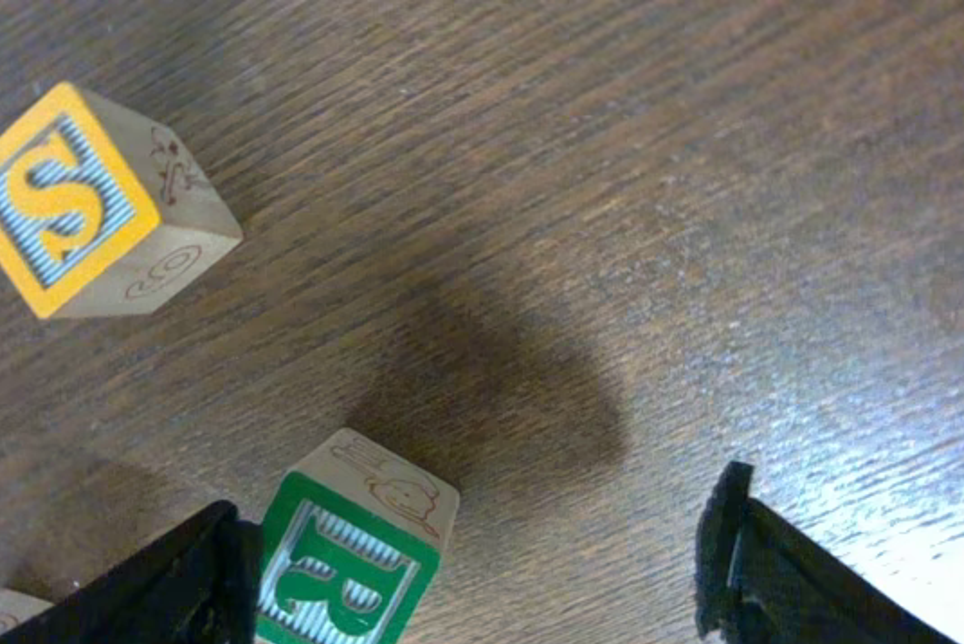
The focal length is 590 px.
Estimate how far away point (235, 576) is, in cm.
8.8
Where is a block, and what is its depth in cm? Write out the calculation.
Position in the image: (96, 210)
Opposite edges: (22, 116), (165, 302)
Apparent size = sqrt((165 - 22)**2 + (302 - 116)**2) = 235 px
Physical size ~ 4.4 cm
Distance = focal length * physical size / apparent size = 590 * 4.4 / 235 = 11.0 cm
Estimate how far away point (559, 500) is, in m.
0.126
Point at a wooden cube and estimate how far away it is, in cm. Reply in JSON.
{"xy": [8, 607], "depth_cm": 13.8}
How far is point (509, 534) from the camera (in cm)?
12.8
